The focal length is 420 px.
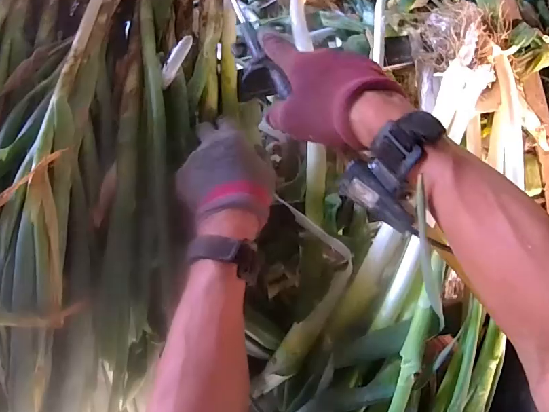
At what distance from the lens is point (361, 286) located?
417mm

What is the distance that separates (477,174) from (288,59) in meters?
0.19

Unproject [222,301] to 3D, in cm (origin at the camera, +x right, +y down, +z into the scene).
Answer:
(-4.0, 7.6, 32.2)

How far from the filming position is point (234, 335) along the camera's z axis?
0.33m

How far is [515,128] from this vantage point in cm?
39.9

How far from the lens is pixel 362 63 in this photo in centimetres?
33.1

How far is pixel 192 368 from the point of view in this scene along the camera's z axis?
28.7 cm

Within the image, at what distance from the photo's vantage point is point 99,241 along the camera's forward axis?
0.40m

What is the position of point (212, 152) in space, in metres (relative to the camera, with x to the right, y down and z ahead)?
(-0.059, -0.052, 0.395)

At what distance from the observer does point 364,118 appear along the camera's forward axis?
285 mm

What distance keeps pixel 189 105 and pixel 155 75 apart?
54 millimetres

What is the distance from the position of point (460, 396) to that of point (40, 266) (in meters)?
0.40

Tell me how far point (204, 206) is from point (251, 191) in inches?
1.75

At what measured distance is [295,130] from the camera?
335mm

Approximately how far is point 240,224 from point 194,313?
0.09m

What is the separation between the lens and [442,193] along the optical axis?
25.9cm

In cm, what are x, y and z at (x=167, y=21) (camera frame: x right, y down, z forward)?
(-13.0, -22.6, 46.5)
